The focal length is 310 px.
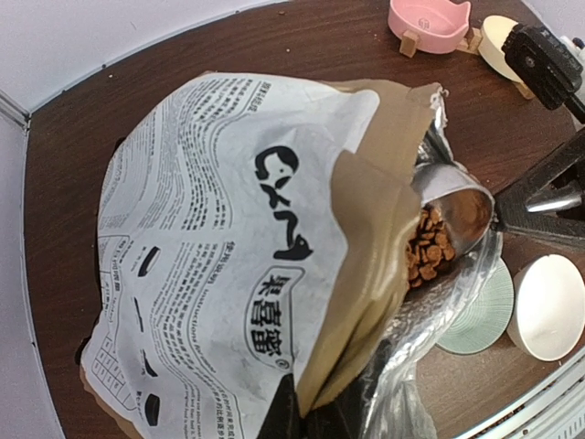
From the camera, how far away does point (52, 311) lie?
32.4 cm

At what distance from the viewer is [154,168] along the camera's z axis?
6.24 inches

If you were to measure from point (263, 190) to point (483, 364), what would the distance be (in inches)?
13.03

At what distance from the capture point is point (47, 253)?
344 mm

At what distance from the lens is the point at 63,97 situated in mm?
418

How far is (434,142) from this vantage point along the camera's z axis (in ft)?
0.43

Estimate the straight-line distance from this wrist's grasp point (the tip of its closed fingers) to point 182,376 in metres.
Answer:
0.06

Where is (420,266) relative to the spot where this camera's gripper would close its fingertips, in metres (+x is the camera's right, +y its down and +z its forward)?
(0.056, -0.035, 0.045)

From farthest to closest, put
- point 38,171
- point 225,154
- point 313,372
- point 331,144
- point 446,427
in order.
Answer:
point 38,171
point 446,427
point 225,154
point 331,144
point 313,372

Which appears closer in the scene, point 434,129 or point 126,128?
point 434,129

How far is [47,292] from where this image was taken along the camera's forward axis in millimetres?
330

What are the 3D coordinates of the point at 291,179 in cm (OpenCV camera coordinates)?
(-0.4, -2.0, 12.5)

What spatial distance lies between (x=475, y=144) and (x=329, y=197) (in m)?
0.35

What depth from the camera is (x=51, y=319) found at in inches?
12.62

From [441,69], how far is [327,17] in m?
0.20

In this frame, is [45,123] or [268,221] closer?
[268,221]

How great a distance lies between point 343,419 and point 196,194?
0.388 feet

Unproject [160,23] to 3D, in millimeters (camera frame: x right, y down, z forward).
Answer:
(-250, -365, 426)

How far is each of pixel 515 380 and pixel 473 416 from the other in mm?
70

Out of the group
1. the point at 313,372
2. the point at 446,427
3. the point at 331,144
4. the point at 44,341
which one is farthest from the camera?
the point at 44,341

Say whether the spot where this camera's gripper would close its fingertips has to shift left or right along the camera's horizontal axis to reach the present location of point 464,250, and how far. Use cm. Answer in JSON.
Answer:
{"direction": "right", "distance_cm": 8.0}

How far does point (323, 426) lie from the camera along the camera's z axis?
63 mm

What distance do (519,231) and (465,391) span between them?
0.866 feet

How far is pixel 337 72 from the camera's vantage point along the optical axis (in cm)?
39.5

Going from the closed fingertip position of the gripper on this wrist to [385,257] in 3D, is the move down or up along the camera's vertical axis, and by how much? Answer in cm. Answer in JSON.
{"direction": "up", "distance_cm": 4.5}

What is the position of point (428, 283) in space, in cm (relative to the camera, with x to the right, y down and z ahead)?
(6.1, 2.6, 13.7)

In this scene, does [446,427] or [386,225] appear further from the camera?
[446,427]
